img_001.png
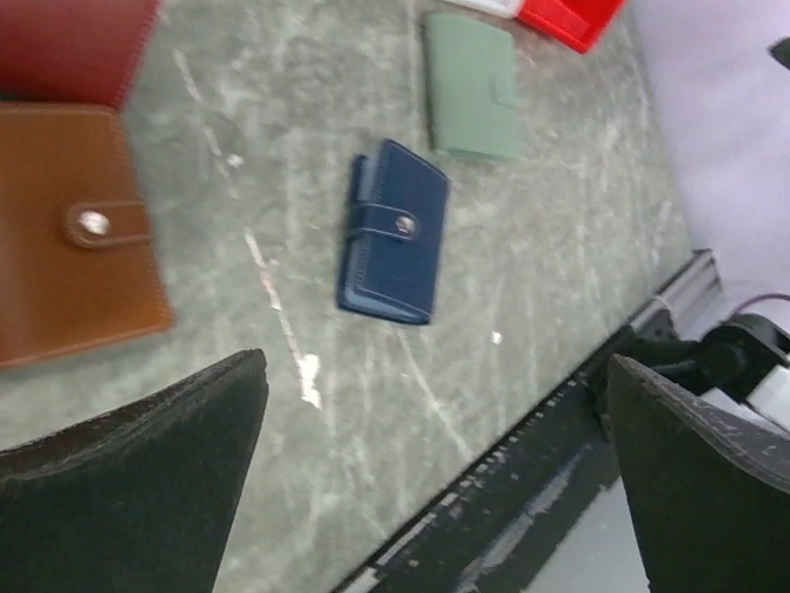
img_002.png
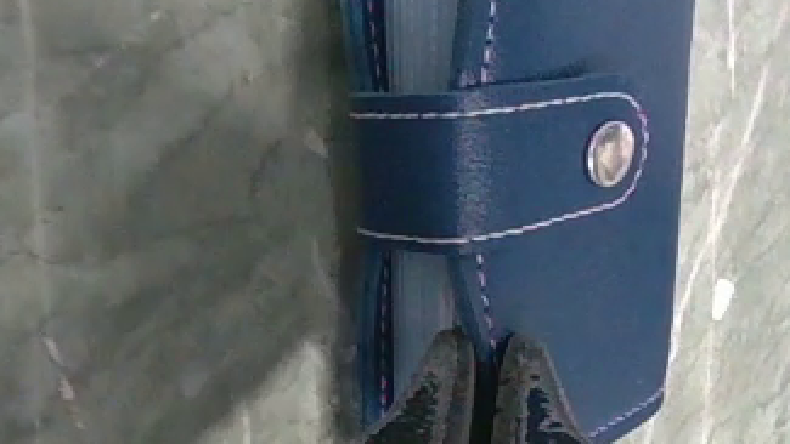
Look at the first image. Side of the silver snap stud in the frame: left.
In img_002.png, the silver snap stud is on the right.
